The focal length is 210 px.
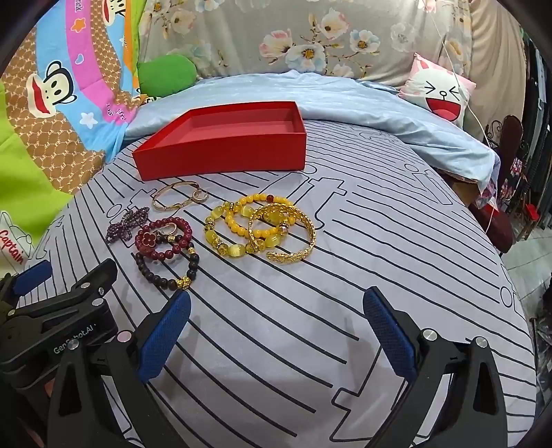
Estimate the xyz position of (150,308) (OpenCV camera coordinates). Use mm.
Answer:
(-98, 59, 137)

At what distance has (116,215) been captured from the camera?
219 mm

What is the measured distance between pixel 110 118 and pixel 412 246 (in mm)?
771

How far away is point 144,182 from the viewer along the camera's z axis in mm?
268

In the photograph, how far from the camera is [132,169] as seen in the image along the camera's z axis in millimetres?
309

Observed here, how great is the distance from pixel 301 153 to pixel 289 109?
235 millimetres

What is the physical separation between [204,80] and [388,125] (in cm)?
103.5

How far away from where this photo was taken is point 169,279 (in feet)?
0.51

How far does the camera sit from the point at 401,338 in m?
0.07

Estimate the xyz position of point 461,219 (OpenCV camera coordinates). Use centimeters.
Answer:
(23.5, -1.7, 19.7)

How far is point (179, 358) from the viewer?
11.1cm

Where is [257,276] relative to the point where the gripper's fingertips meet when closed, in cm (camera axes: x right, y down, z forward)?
(-1.6, -0.3, 3.0)

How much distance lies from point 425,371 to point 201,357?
123 mm

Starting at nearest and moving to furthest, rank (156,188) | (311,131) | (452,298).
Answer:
(452,298) → (156,188) → (311,131)

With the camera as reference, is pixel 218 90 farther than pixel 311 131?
Yes

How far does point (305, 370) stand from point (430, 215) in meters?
0.21

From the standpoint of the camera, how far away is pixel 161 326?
0.07 metres

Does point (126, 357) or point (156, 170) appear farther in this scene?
point (156, 170)

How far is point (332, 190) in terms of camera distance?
0.23 meters

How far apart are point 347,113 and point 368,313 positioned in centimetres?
45.7

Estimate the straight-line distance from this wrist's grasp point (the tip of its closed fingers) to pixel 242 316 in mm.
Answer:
33

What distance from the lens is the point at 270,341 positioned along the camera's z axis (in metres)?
0.12

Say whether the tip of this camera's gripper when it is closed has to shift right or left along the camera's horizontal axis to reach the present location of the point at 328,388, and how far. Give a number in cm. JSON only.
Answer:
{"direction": "right", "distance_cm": 2.9}

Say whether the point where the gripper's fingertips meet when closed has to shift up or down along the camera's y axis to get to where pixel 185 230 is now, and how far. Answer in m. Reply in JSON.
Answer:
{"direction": "up", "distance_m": 0.038}

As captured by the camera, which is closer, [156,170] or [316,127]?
[156,170]

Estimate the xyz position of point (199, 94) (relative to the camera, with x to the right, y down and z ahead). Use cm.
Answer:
(-28.8, -51.1, 63.7)

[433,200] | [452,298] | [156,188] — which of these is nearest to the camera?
[452,298]
